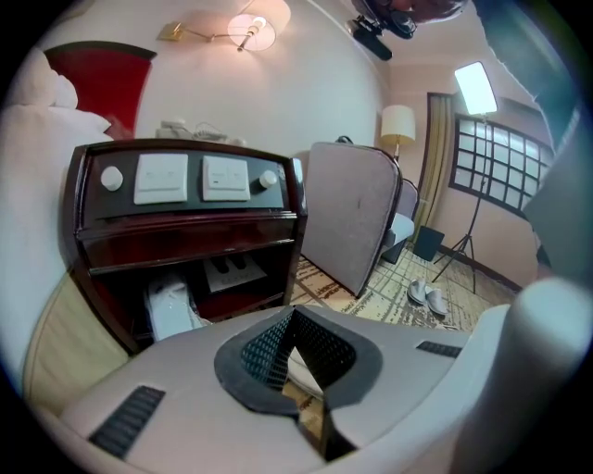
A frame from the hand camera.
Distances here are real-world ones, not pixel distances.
So how far is point 220,225 from point 197,130? -> 20.4 cm
Please tell me the depth of point 239,217 as seen from the camera. -> 25.7 cm
Along the viewing direction, how far away is point 327,194? -> 68.8 cm
How much more distant than point 197,130 is point 322,246? -> 53.7 cm
How far into the scene is point 201,243, counting from the camera? -> 22.6 cm
Which is closest to the camera between point 220,225 and point 259,145? -> point 220,225
